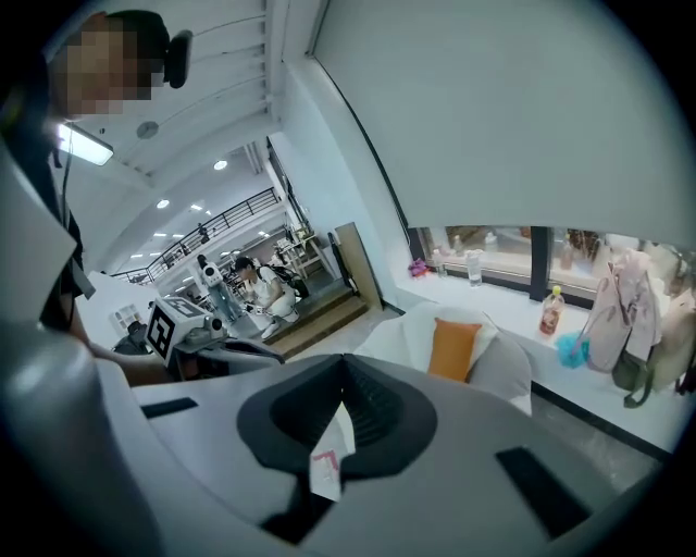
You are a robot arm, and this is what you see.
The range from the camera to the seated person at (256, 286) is 71 inches.
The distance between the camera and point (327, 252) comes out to 96 inches.
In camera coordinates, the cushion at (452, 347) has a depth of 23 inches.
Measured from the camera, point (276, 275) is 73 inches away.
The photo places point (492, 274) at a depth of 32 inches.
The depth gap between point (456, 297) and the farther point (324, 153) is 14 inches.
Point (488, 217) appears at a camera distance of 24 inches.
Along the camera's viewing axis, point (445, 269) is 44 inches out.
